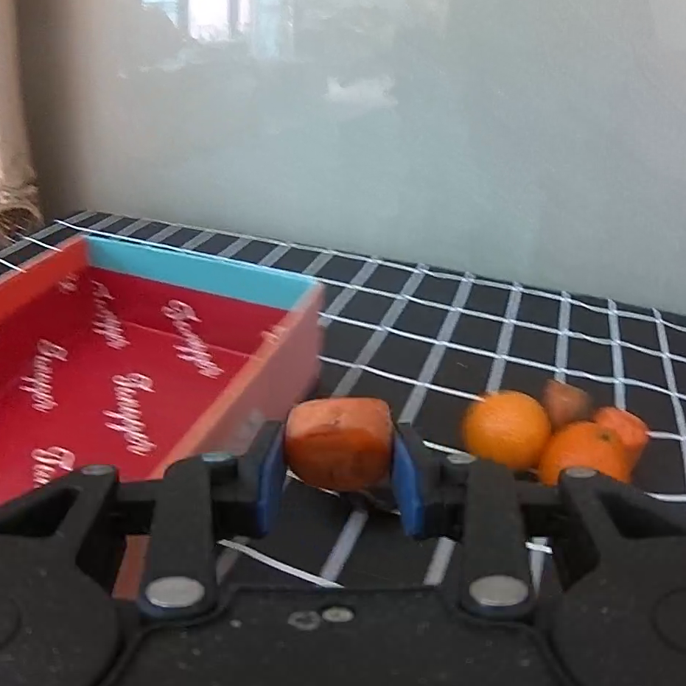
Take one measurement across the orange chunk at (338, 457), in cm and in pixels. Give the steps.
Actual size: about 2.1 cm
Endpoints: (337, 491), (341, 397)
Size in pixels = sqrt((341 - 337)^2 + (491 - 397)^2) = 94 px
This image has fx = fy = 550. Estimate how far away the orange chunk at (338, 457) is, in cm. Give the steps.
Depth = focal length * actual size / size in pixels = 550 * 2.1 / 94 = 12.3 cm
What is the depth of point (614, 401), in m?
0.291
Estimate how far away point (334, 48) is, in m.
0.429
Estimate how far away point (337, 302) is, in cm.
39.0
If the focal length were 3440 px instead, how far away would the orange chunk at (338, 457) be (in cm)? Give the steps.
Depth = focal length * actual size / size in pixels = 3440 * 2.1 / 94 = 76.9 cm
